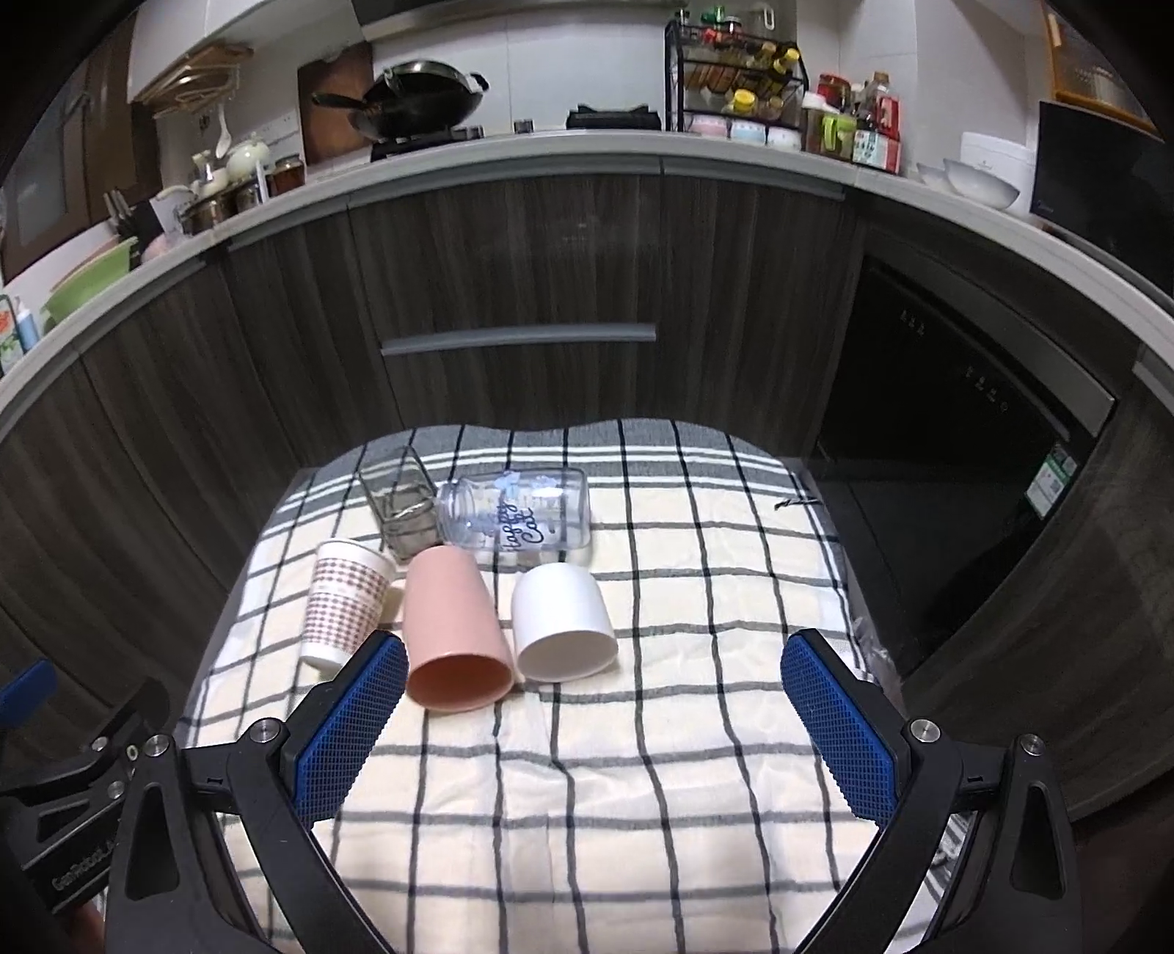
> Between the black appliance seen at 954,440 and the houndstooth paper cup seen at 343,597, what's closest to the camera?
The houndstooth paper cup is the nearer one.
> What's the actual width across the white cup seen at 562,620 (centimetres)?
Roughly 6.2 centimetres.
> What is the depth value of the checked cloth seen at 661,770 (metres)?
About 0.253 metres from the camera.
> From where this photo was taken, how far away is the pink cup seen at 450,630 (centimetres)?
Somewhere near 25.7 centimetres.
